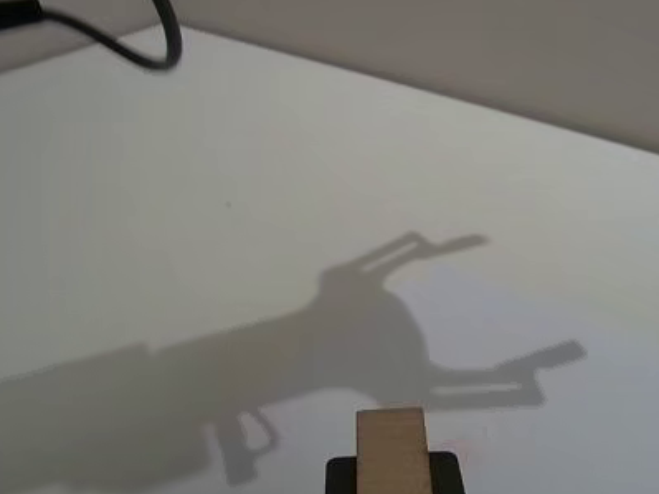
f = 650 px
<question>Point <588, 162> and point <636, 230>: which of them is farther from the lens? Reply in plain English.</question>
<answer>Of point <588, 162> and point <636, 230>, the one sitting further away is point <588, 162>.</answer>
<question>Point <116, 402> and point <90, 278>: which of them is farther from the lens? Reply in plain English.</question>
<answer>Of point <116, 402> and point <90, 278>, the one sitting further away is point <90, 278>.</answer>
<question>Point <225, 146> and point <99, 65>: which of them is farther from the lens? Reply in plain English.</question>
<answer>Of point <225, 146> and point <99, 65>, the one sitting further away is point <99, 65>.</answer>
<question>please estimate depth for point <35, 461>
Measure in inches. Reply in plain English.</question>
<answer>Relative to the camera, point <35, 461> sits at a depth of 10 inches.</answer>
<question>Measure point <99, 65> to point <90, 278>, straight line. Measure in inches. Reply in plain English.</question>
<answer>Point <99, 65> and point <90, 278> are 12 inches apart.</answer>
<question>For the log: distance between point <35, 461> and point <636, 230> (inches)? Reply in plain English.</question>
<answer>From point <35, 461> to point <636, 230> it is 12 inches.</answer>
